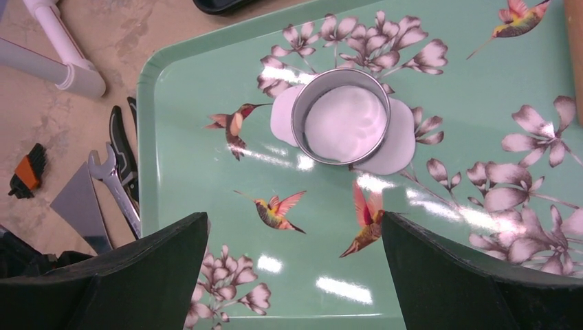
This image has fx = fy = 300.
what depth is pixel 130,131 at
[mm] Roughly 371 mm from the viewpoint.
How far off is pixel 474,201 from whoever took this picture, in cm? 24.2 cm.
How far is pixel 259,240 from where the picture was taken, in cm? That's 29.4 cm.
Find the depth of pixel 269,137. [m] Estimated at 0.301 m.
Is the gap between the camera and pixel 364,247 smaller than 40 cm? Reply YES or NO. YES.
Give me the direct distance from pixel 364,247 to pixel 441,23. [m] About 0.211 m apart.
